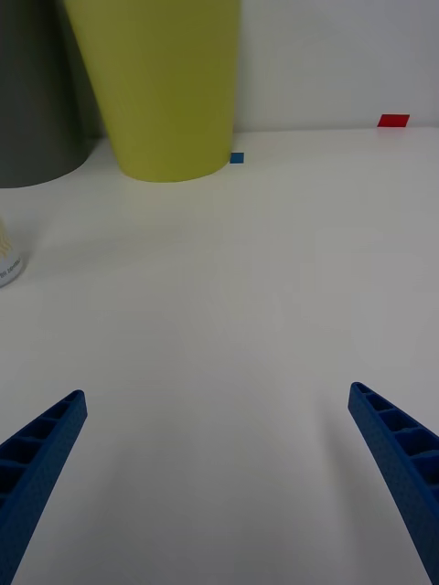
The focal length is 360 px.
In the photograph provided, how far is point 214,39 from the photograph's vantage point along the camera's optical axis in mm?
356

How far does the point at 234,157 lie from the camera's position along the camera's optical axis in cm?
49.5

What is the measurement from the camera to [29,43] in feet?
1.232

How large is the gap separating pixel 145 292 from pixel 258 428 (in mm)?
146

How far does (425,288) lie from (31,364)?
0.301 metres

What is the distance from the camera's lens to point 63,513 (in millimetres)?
175

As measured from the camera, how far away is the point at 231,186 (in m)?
0.433

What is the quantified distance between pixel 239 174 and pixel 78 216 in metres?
0.203

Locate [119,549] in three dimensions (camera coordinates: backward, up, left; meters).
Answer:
(-0.163, -0.117, 0.044)

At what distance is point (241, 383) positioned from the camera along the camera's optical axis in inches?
8.92

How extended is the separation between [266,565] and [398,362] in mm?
145

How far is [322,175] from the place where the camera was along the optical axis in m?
0.447

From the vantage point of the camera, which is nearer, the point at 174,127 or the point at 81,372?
the point at 81,372

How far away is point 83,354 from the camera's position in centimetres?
24.9

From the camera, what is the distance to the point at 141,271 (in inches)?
12.41

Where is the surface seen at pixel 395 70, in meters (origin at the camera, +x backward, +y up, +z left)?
(-0.513, 0.325, -0.260)

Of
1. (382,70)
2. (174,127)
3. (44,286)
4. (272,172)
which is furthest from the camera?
(382,70)

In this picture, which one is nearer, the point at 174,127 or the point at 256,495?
the point at 256,495

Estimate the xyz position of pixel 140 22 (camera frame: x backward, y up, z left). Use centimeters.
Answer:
(-32.4, 25.0, 6.9)

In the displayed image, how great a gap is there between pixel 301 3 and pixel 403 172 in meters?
0.259

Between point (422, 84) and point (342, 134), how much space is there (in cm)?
13.2

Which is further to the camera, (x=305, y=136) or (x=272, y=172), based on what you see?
(x=305, y=136)

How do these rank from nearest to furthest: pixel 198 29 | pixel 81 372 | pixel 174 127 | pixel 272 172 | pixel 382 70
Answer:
pixel 81 372 → pixel 198 29 → pixel 174 127 → pixel 272 172 → pixel 382 70
